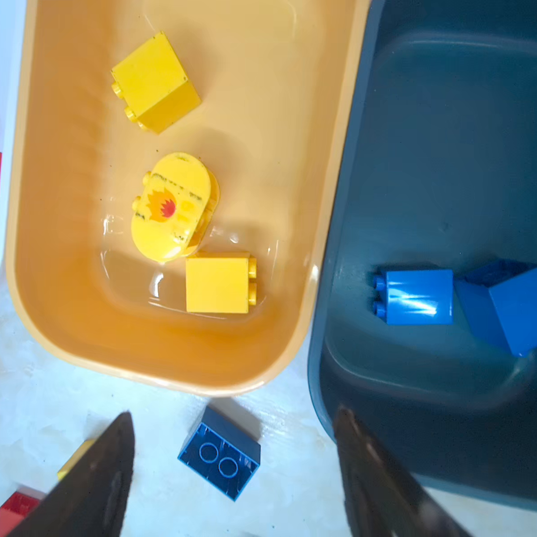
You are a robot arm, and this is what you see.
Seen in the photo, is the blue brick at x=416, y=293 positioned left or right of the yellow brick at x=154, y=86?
right
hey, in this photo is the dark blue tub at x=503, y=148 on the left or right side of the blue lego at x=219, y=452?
right
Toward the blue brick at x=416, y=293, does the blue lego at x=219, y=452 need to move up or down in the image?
up
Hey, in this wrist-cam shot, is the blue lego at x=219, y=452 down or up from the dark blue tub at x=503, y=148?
down
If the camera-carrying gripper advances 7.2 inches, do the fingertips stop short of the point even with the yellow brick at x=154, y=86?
no
